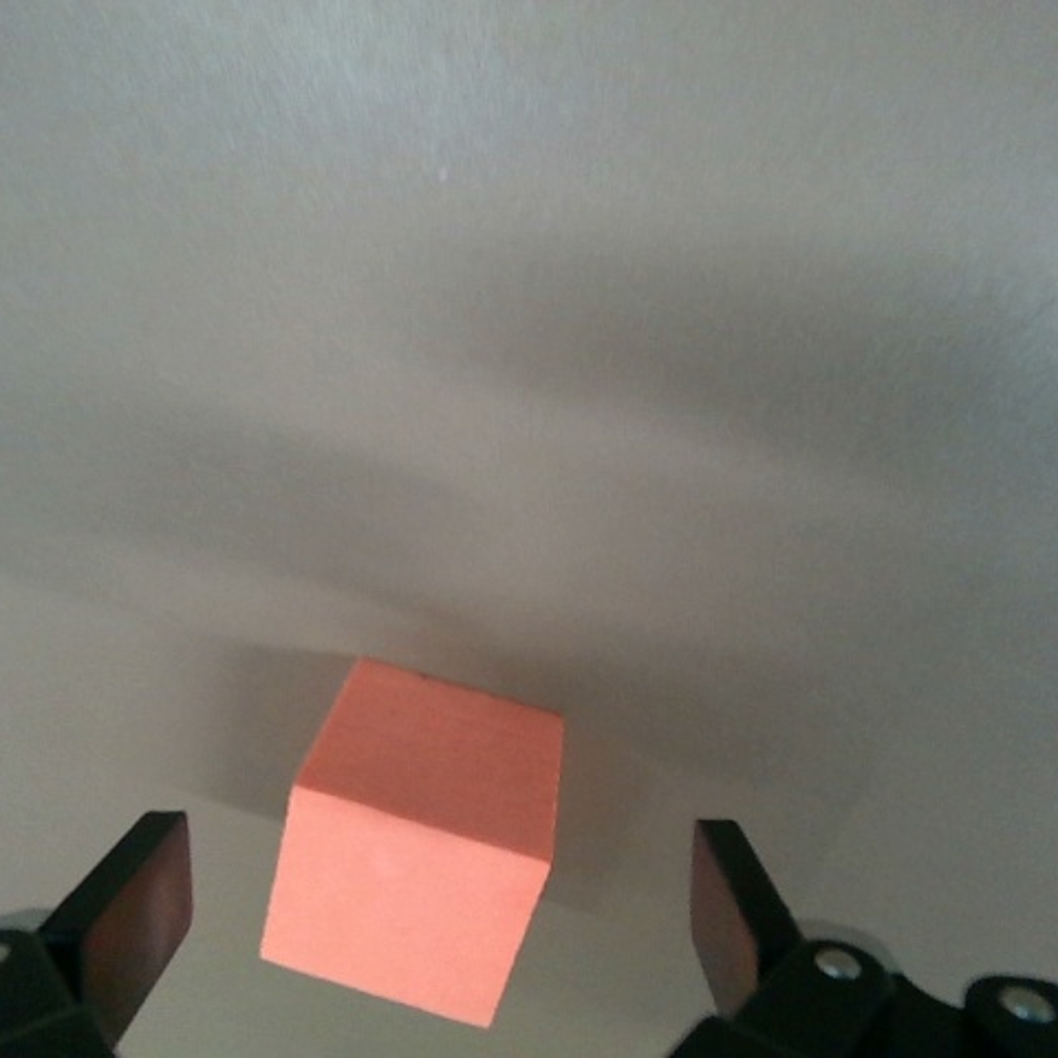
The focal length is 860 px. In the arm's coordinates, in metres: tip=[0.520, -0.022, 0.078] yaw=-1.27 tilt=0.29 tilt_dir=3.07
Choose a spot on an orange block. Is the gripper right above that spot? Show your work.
Orange block: pixel (424, 803)
Where the gripper would land: (490, 653)
Offset right in the image ~ -0.010 m
Offset up in the image ~ -0.014 m
Image right, in the arm's axes = (cos(yaw), sin(yaw)) = (cos(-1.27), sin(-1.27)) = (0.296, -0.955)
Image up, in the arm's axes = (-sin(yaw), cos(yaw)) = (0.955, 0.296)
Move = offset right * image right + offset up * image up = -0.010 * (0.296, -0.955) + (-0.014) * (0.955, 0.296) = (-0.016, 0.005) m
Target = tip + move = (0.520, -0.022) + (-0.016, 0.005) = (0.504, -0.017) m
Distance to move = sqrt((-0.016)**2 + 0.005**2) = 0.017 m
Lined up (within 0.02 m)? 0.017 < 0.02, so yes
